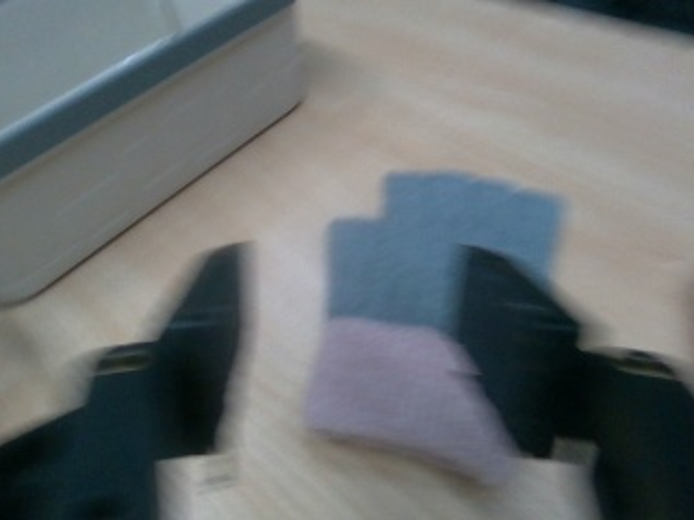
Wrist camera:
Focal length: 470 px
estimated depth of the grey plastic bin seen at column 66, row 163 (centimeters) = 21.4
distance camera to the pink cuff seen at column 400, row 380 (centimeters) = 18.8
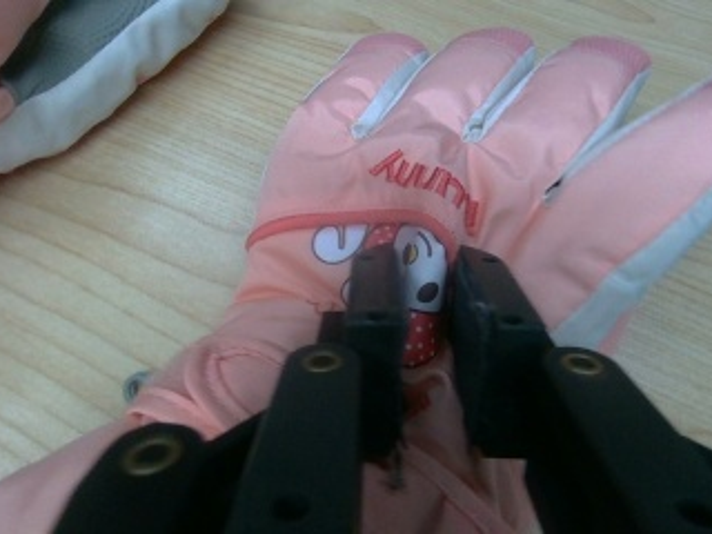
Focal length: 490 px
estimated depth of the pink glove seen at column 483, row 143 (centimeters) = 12.5
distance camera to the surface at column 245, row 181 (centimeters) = 14.7
